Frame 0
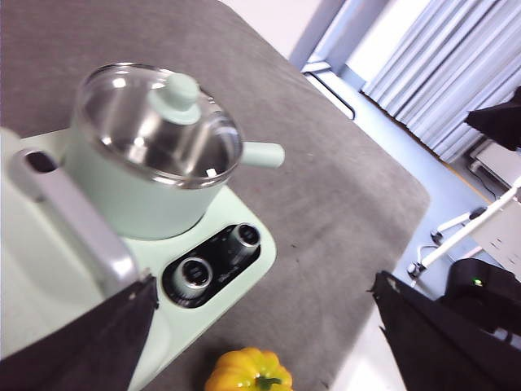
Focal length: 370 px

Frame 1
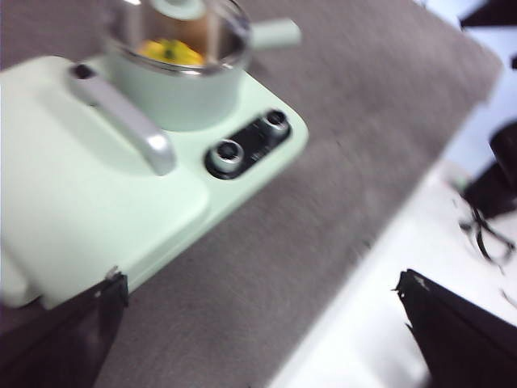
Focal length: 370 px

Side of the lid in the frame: left.
